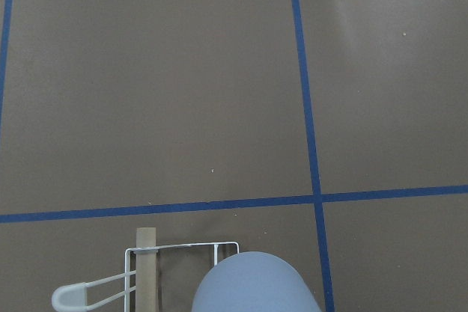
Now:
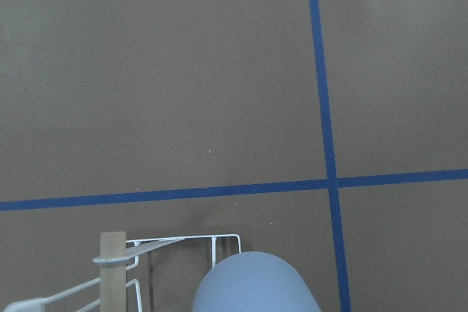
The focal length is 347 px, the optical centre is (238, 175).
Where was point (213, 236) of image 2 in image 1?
[215, 244]
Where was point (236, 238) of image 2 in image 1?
[235, 245]
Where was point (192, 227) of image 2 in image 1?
[196, 236]
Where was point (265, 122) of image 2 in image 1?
[260, 146]
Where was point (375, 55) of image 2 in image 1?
[352, 92]
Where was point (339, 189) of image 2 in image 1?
[323, 204]
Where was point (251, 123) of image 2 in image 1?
[249, 146]
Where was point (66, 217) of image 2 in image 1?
[84, 227]
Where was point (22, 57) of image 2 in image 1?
[49, 88]
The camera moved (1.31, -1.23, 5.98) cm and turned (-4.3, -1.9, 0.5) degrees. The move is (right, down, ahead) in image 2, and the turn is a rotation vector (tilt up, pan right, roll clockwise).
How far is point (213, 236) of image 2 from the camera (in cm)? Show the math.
In image 1: (215, 244)
Lens distortion: small
Corrected for the turn = (215, 244) rotated by (4.3, 1.9, -0.5) degrees = (227, 217)
Parallax in y = 217 − 236 = -19 px
Pixels from centre = 217 − 175 = 42 px
Depth = (focal length × move down − pixels from centre × move ahead) / parallax = (347 × (-1.23) − 42 × 5.98) / (-19) = (-426.81 − 251.16) / (-19) = -677.97 / (-19) = 35.7 cm
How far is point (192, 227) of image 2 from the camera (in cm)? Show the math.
In image 1: (196, 236)
Lens distortion: small
Corrected for the turn = (196, 236) rotated by (4.3, 1.9, -0.5) degrees = (208, 210)
Parallax in y = 210 − 227 = -17 px
Pixels from centre = 210 − 175 = 35 px
Depth = (focal length × move down − pixels from centre × move ahead) / parallax = (347 × (-1.23) − 35 × 5.98) / (-17) = (-426.81 − 209.3) / (-17) = -636.11 / (-17) = 37.4 cm
